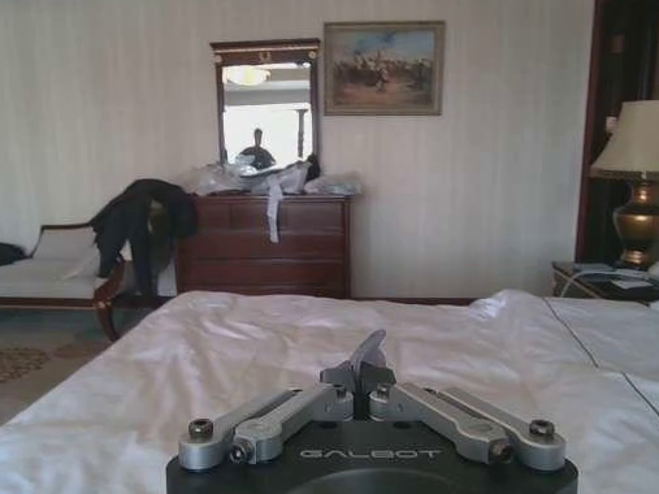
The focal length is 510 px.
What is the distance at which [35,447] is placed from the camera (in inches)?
33.84

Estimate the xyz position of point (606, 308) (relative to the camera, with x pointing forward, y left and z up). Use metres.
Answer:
(1.502, -0.823, -0.184)

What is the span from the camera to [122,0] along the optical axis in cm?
360.3

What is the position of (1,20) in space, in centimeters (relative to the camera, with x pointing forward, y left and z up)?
(369.8, 237.9, 165.0)

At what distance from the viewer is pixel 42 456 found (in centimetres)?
83.2

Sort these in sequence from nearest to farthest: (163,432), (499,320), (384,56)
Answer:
(163,432) → (499,320) → (384,56)

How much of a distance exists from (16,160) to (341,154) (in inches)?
97.76

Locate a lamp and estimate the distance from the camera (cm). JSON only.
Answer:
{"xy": [646, 165], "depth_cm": 210.2}

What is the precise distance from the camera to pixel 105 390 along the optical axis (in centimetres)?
109.3

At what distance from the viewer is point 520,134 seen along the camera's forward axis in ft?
11.576

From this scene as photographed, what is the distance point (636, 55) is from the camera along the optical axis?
10.613 ft

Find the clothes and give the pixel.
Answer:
(369, 351)

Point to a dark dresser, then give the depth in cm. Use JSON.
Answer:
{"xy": [263, 247], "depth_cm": 330.6}

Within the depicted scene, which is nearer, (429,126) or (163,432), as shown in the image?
(163,432)

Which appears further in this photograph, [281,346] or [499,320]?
[499,320]

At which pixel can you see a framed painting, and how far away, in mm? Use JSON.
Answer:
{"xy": [385, 68], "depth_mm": 3521}

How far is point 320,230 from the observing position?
325.9 centimetres

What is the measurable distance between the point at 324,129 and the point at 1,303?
2438 mm

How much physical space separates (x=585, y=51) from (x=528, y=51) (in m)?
0.371

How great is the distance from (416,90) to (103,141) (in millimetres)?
2312

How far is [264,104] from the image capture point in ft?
11.770
